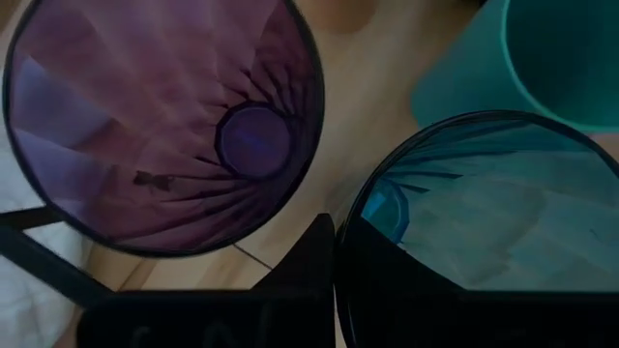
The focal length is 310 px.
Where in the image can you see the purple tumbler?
(160, 127)

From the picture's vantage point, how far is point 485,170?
0.422 ft

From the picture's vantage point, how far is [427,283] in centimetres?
6.0

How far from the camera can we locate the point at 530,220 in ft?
0.41

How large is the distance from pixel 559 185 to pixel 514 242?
2.8 cm

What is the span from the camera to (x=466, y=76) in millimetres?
143

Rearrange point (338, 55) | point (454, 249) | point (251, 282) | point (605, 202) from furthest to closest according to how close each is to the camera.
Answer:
point (251, 282), point (338, 55), point (454, 249), point (605, 202)

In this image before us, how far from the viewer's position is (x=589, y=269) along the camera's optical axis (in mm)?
111

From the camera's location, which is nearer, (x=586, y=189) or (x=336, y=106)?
(x=586, y=189)

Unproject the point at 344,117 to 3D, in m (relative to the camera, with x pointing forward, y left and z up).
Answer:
(0.246, -0.026, 0.047)

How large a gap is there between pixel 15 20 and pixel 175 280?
0.907 ft

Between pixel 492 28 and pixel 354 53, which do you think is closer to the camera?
pixel 492 28

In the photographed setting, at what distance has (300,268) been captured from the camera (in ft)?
0.22

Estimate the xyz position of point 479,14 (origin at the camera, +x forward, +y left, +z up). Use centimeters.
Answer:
(13.4, -7.3, 7.0)

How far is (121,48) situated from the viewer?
0.11m

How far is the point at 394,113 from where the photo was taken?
0.808ft

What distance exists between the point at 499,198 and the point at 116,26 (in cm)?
15.8

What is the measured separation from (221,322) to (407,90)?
24.3cm
